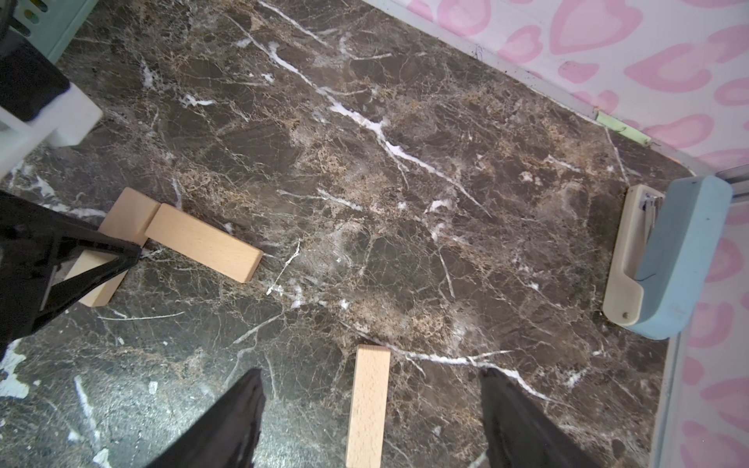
* **hand move to the plank near (134, 210):** 19.9 cm left, 0.8 cm up, 13.8 cm forward.
* **measured depth of the block near (175, 229):** 22.0 cm.
* **the block near (175, 229) L/R:** Left.
